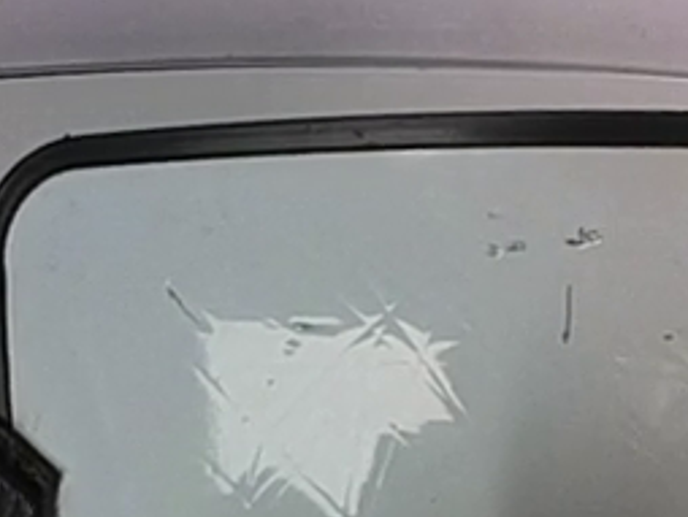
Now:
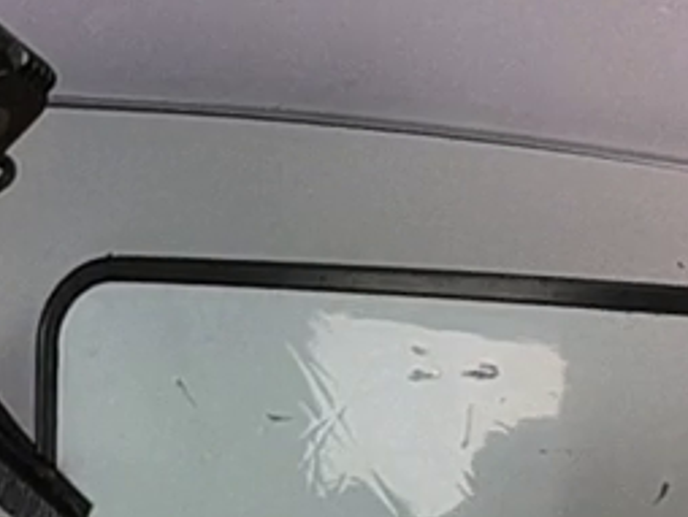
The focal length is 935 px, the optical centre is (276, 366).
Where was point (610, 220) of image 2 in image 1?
hidden
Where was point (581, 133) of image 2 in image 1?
[557, 52]
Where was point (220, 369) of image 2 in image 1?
[211, 279]
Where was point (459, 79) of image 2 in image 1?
[423, 6]
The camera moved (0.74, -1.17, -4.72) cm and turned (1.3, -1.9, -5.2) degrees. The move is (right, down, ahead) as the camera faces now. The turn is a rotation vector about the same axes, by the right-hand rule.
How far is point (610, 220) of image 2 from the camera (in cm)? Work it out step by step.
Match in image 1: hidden, so can't triangulate
Estimated depth ≈ 51.2 cm
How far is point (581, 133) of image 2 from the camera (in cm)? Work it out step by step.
Match in image 1: (557, 52)
Lens distortion: too large to triangulate
Estimated depth ≈ 61.0 cm
